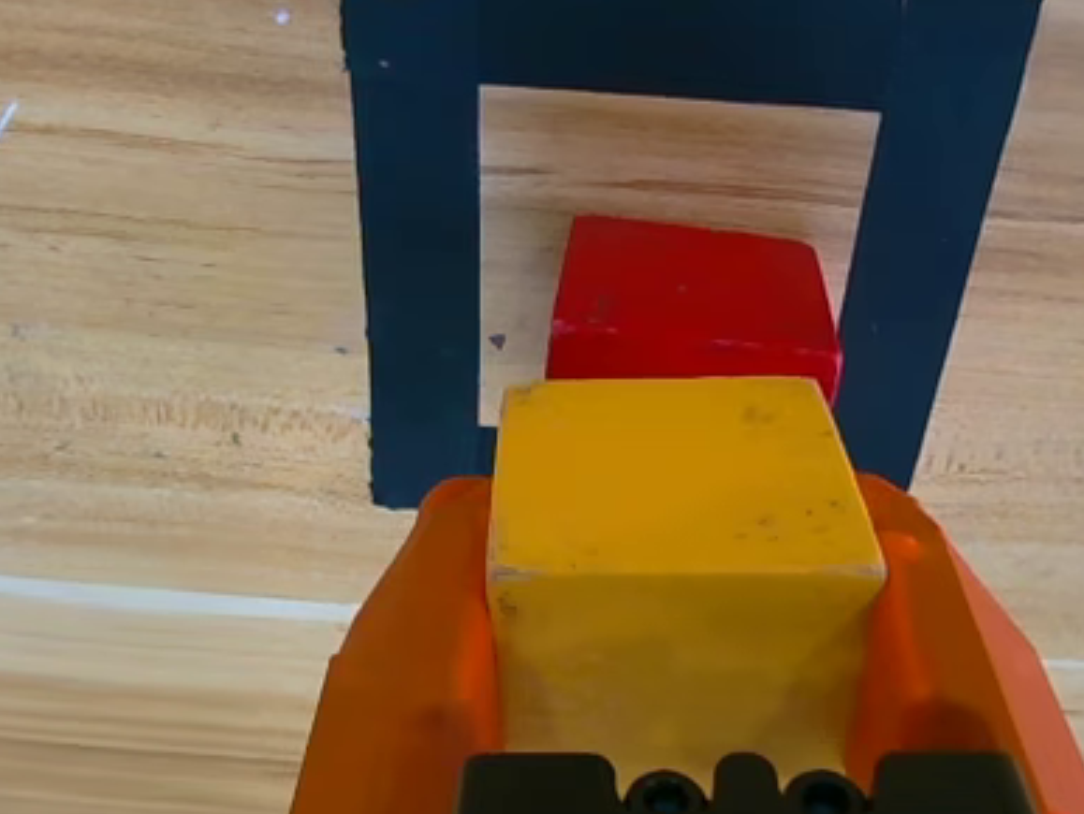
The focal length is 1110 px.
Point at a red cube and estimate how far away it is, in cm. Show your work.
Pixel: (692, 304)
Edge pixels: (558, 294), (832, 319)
Apparent size = √((832 − 558)² + (319 − 294)²) = 275 px
Physical size ≈ 3.9 cm
Depth = focal length × physical size / apparent size = 1110 × 3.9 / 275 = 15.7 cm
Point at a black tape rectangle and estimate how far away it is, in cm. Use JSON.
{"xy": [419, 209], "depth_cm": 18.1}
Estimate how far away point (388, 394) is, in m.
0.20
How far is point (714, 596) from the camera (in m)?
0.12
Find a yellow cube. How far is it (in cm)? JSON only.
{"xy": [678, 557], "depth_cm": 11.9}
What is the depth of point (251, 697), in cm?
24.6
